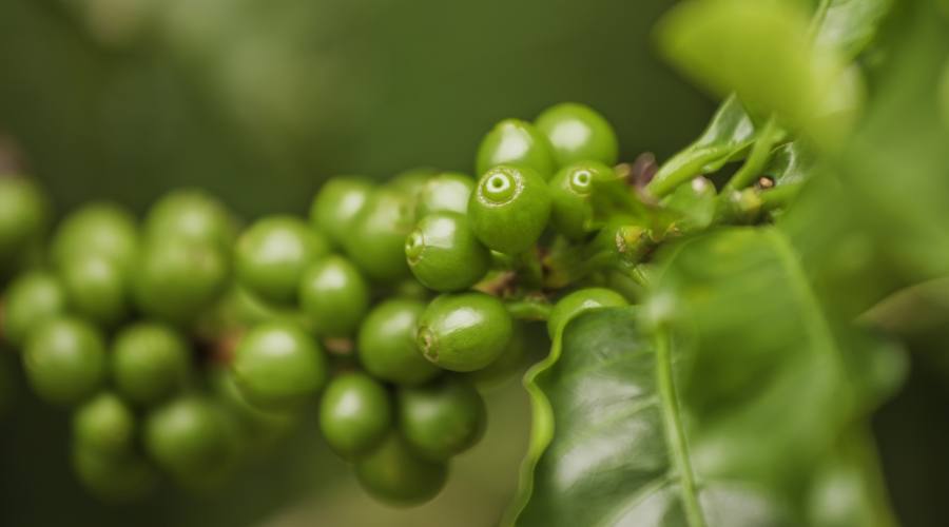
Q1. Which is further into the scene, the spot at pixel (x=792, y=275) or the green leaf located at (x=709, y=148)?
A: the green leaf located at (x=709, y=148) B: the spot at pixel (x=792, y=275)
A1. A

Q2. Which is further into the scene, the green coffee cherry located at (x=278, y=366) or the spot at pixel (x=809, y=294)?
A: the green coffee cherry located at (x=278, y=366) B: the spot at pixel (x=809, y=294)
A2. A

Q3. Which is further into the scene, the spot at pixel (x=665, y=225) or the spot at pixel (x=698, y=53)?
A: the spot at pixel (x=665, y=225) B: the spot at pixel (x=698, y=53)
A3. A

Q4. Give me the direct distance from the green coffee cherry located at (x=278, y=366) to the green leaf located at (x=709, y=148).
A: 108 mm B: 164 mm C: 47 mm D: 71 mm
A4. D

